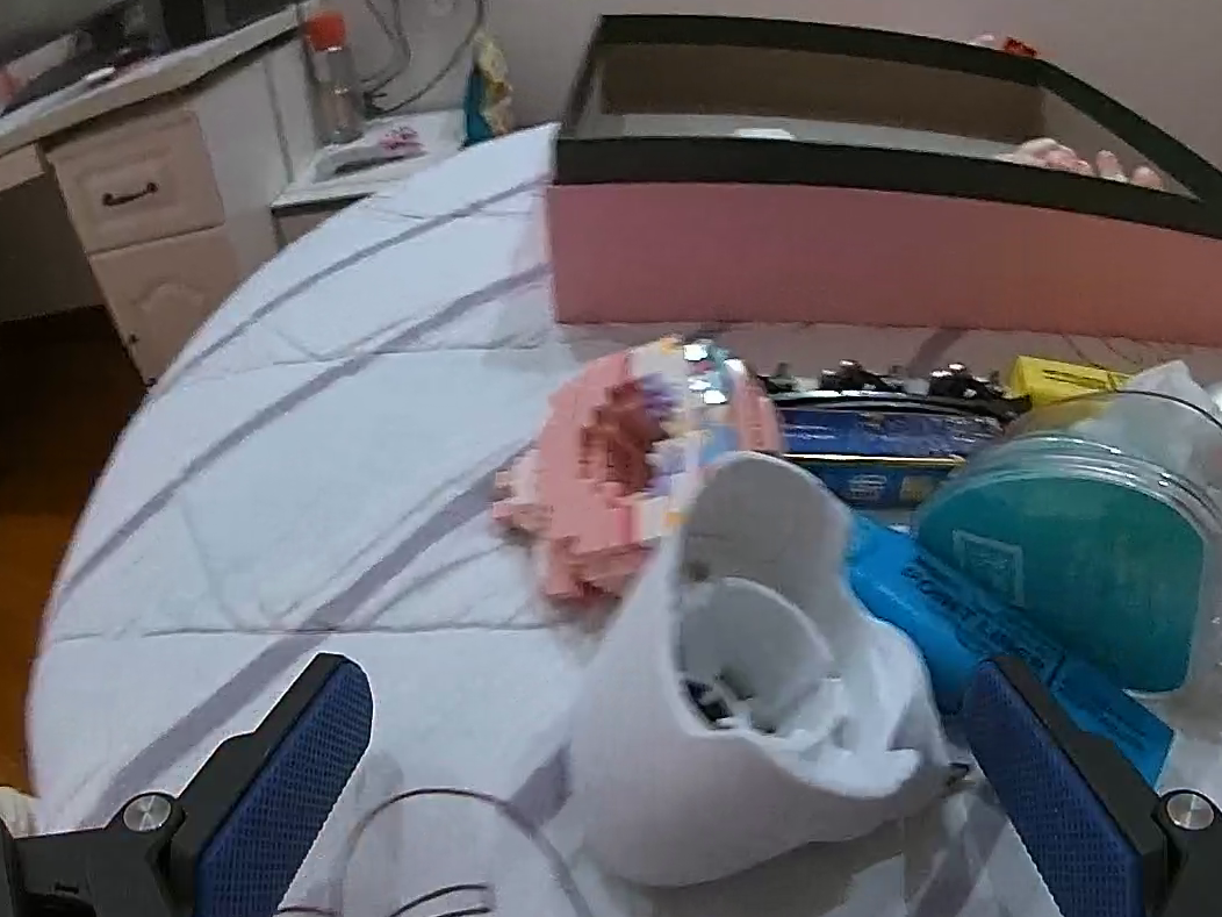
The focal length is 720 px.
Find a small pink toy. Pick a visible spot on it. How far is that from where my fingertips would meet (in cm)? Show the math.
Where the fingertips would meet: at (659, 638), depth ~ 13.1 cm
Small pink toy: at (630, 439), depth ~ 14.1 cm
Ahead = object depth - fingertip depth = 14.1 - 13.1 = 1.0 cm
Right of the fingertips ~ -0.6 cm
Down from the fingertips ~ -3.7 cm
Distance = sqrt(ahead**2 + right**2 + down**2) = sqrt(1.0**2 + (-0.6)**2 + (-3.7)**2) = 3.9 cm
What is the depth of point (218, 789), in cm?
6.7
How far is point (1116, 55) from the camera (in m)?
1.169
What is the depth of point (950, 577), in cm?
13.2
